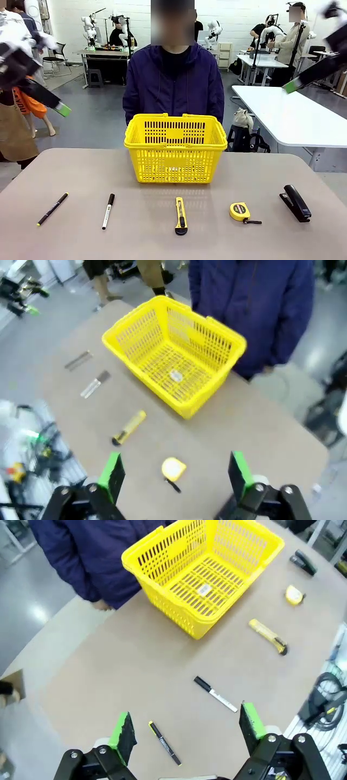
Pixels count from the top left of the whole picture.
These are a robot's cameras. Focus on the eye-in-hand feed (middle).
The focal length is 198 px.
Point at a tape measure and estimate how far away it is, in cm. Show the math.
Location: (173, 468)
Edge pixels: (161, 471), (181, 476)
Size in pixels = sqrt((181 - 161)^2 + (476 - 471)^2) = 21 px
True size: about 5.7 cm
Distance = focal length * true size / size in pixels = 198 * 5.7 / 21 = 53.7 cm
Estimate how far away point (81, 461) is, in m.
0.586
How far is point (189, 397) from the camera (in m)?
0.637
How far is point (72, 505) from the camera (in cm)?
8.1
